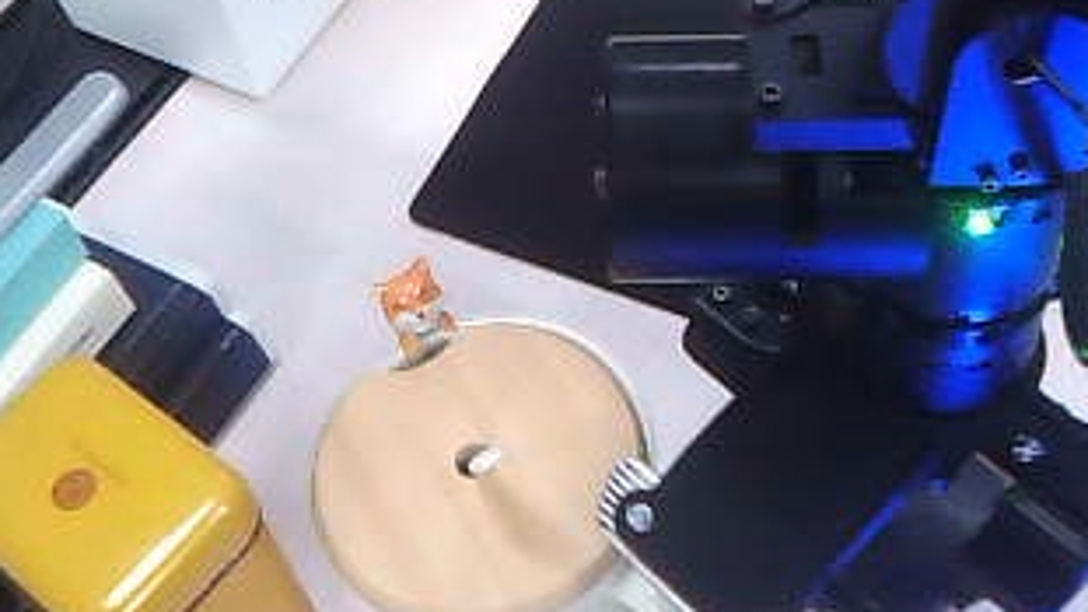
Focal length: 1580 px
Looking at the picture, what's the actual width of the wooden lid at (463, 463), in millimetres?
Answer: 101 millimetres
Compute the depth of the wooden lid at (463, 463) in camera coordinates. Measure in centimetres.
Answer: 48.6 centimetres
